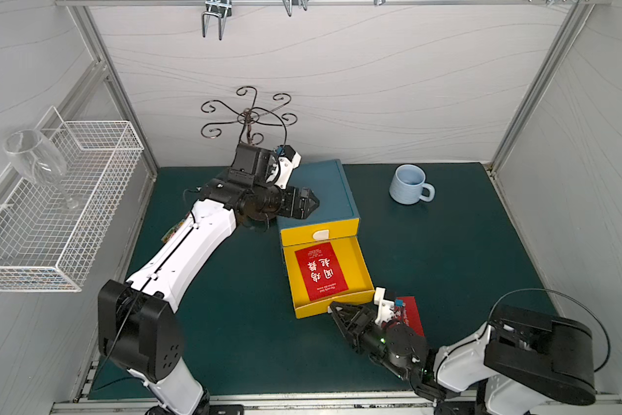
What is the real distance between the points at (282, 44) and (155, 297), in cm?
72.3
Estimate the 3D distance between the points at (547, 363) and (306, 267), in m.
0.546
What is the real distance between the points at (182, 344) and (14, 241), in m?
0.399
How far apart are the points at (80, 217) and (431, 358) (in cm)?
67.8
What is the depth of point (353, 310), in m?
0.772
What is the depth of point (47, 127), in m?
0.756
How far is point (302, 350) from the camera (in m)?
0.859
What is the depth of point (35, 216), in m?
0.689
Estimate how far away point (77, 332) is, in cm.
85.3
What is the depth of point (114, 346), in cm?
46.8
